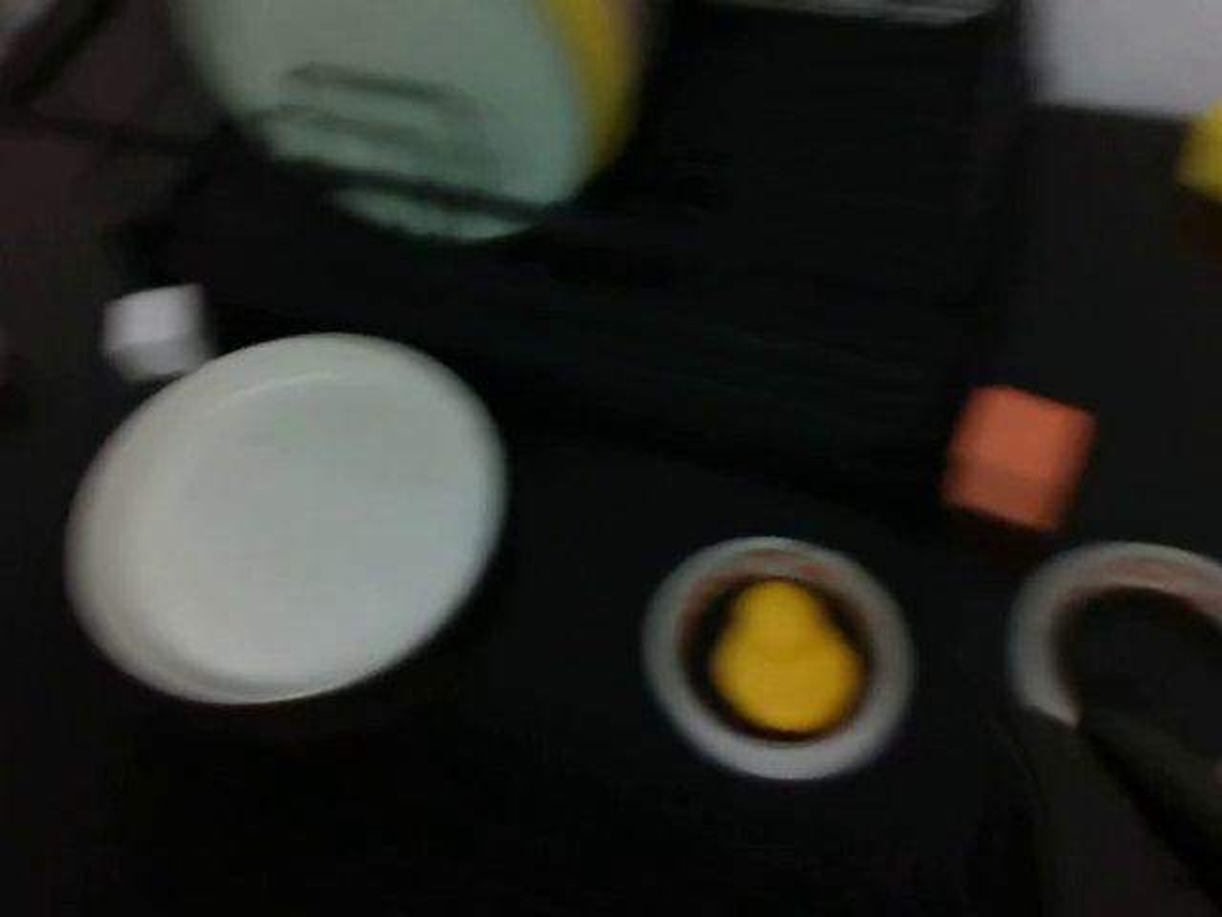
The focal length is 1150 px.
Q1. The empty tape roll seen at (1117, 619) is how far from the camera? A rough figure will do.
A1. 43 centimeters

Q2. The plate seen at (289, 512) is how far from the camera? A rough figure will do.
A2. 53 centimeters

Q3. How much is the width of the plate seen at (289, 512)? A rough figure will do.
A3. 20 centimeters

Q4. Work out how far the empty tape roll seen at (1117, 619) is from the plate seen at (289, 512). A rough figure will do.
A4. 35 centimeters

